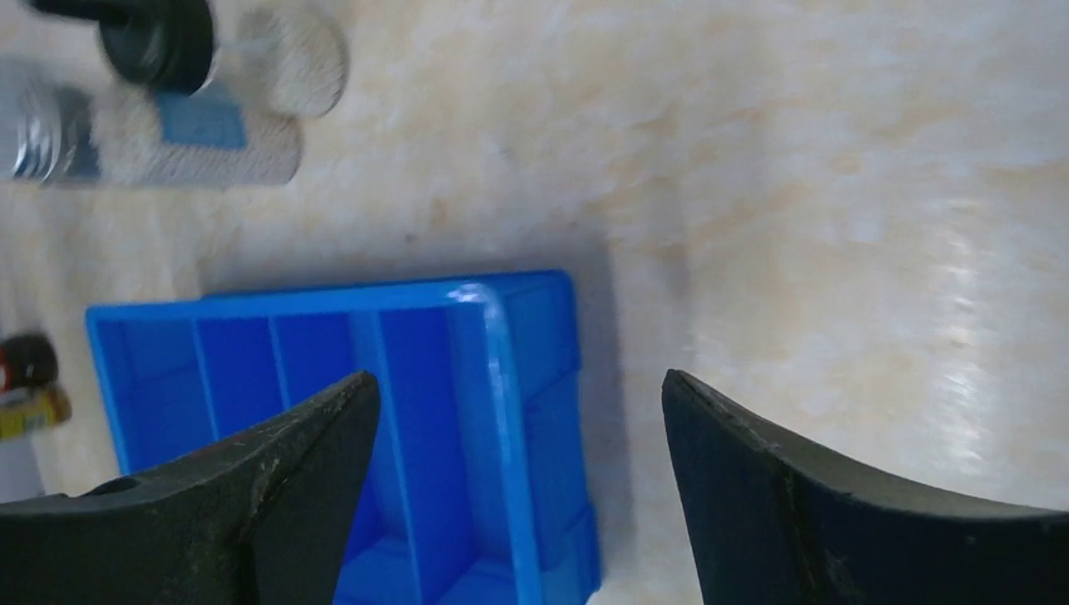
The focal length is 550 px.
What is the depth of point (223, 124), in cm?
31.9
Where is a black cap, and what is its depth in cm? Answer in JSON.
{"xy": [158, 32], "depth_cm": 25.2}
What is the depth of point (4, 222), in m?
0.599
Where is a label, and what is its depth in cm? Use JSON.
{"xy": [202, 122], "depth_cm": 30.7}
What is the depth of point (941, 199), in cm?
21.5
